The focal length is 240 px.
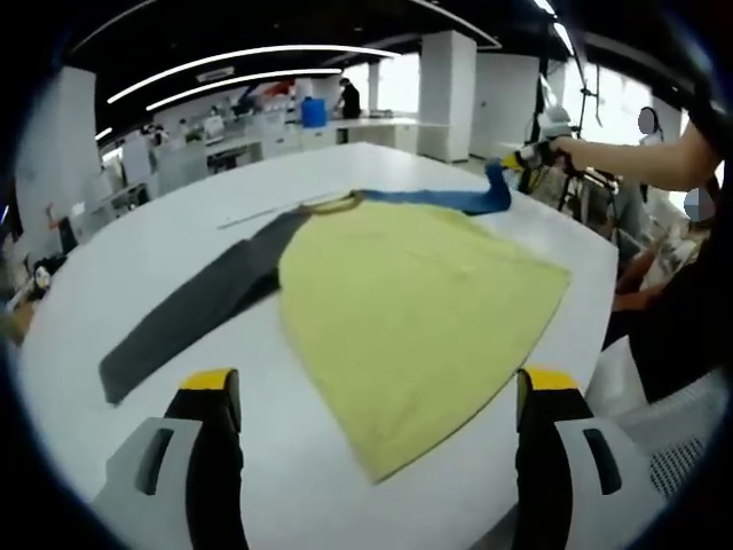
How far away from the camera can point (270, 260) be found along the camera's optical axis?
1.024 ft

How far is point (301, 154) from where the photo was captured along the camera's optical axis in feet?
3.064

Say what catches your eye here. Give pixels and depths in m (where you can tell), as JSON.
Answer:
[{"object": "white tabletop", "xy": [138, 241]}, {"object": "dark grey sleeve", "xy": [190, 309], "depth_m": 0.238}, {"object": "garment", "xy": [401, 298], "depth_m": 0.267}]

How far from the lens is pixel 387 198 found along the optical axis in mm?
485

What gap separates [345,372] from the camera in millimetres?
194

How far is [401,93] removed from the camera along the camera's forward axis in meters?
4.366

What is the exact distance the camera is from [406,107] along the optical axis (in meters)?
4.445

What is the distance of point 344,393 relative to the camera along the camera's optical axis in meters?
0.179

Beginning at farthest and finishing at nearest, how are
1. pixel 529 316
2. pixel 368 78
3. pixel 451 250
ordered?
pixel 368 78 > pixel 451 250 > pixel 529 316

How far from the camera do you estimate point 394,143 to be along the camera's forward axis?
2.765 metres

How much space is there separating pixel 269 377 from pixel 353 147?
3.473ft

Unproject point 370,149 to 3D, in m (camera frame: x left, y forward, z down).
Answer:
(0.026, 0.969, -0.528)

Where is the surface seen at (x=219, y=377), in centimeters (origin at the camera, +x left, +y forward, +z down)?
(6.8, 8.2, 4.6)

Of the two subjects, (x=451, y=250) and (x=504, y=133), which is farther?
(x=504, y=133)

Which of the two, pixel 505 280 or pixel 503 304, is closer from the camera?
pixel 503 304

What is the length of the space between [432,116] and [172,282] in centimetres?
470.1

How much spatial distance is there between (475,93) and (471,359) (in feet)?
17.745

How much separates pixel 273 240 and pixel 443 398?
1.057 feet
